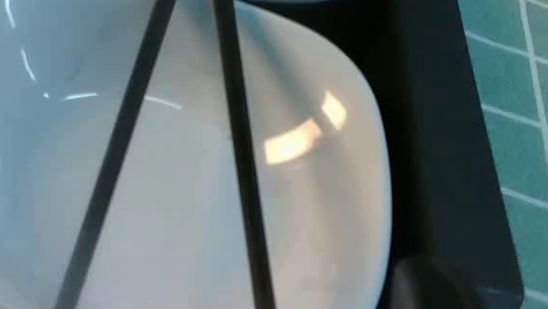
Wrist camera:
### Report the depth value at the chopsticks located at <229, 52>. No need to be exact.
Roughly 258 mm.

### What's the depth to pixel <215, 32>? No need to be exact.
Depth: 263 mm.

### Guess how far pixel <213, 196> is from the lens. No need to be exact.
The camera is 246 mm from pixel <213, 196>.

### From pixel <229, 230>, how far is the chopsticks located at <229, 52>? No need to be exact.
Estimated: 54 mm.

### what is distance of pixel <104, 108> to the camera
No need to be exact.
Its depth is about 252 mm.

